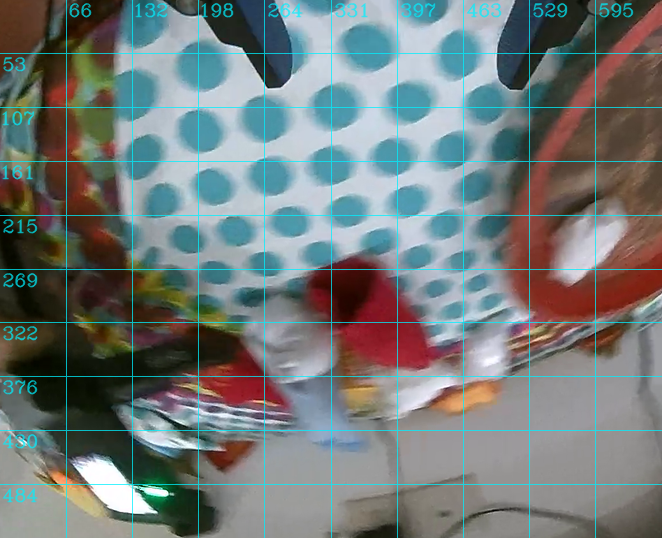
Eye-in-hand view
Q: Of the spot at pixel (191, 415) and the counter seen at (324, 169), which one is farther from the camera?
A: spot at pixel (191, 415)
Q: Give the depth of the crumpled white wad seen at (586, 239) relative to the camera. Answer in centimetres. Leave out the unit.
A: 22.7
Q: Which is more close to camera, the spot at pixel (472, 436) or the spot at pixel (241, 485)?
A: spot at pixel (472, 436)
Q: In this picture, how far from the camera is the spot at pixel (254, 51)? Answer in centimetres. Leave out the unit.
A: 8.7
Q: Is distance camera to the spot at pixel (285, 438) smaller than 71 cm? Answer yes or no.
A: Yes
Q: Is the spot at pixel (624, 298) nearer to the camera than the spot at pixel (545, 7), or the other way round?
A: spot at pixel (545, 7)
